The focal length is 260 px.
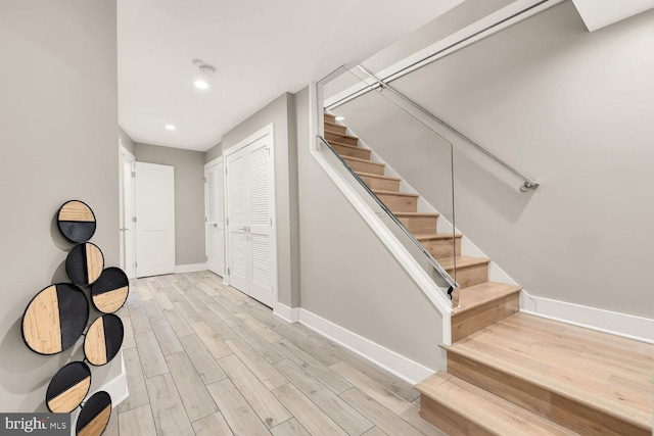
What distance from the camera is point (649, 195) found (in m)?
1.70

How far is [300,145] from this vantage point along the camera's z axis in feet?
9.63

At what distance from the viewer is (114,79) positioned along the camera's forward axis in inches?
64.7

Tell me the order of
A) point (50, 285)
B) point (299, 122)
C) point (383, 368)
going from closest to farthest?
point (50, 285) < point (383, 368) < point (299, 122)

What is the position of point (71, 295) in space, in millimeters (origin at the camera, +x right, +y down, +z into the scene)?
(-1244, 377, 1284)

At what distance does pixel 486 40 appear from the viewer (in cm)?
238

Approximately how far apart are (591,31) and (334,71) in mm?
1954

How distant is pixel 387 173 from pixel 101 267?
2.81 metres

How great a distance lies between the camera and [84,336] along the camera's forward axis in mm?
1390

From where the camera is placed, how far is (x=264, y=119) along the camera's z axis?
3396mm

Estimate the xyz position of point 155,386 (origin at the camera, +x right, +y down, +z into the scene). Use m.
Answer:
(-1.18, 1.16, 1.82)

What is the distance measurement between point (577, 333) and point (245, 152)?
154 inches

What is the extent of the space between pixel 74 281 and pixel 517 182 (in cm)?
308

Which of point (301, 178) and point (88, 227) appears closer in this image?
point (88, 227)

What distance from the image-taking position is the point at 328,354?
2225 millimetres

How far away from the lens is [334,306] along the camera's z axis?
8.26 ft

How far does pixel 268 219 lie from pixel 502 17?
299 cm

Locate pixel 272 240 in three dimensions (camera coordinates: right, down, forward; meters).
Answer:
(-0.66, 0.27, 3.20)

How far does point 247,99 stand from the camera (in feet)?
10.5

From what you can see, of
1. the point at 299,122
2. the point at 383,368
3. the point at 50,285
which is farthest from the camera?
the point at 299,122

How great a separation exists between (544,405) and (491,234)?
4.72 feet

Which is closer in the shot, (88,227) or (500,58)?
(88,227)
